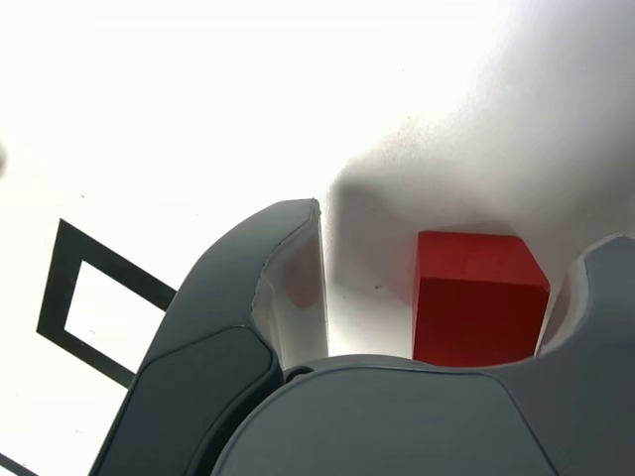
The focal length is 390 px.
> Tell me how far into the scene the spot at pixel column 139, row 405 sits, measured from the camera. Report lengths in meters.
0.064 meters
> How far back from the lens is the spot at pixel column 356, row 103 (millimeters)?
148 millimeters
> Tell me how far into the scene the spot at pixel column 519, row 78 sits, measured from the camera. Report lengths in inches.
5.2 inches
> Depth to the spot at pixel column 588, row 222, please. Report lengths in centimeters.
14.5 centimeters
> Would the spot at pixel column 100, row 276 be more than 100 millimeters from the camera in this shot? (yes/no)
Yes
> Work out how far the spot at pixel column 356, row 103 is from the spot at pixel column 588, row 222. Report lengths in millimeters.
99 millimeters
